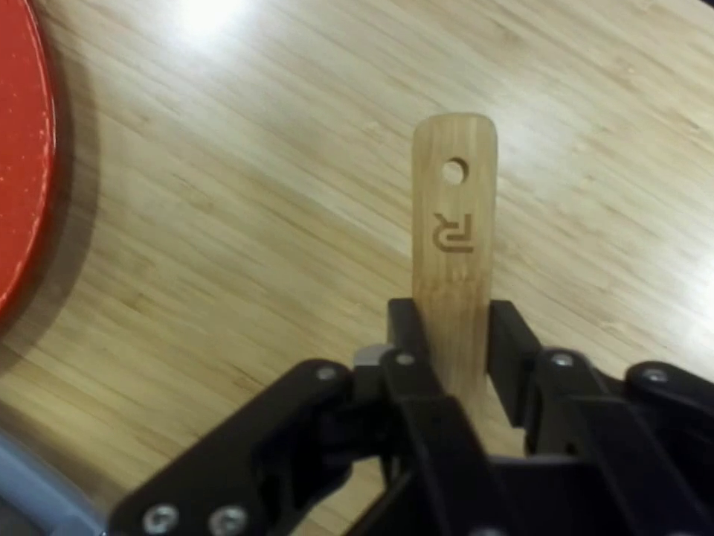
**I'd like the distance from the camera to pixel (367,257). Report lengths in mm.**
245 mm.

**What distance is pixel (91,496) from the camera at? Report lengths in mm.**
258 mm.

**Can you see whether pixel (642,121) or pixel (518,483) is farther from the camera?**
Pixel (642,121).

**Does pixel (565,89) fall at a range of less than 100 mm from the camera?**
No.

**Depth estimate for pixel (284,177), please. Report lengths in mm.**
242 mm.

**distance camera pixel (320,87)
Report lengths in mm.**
238 mm.

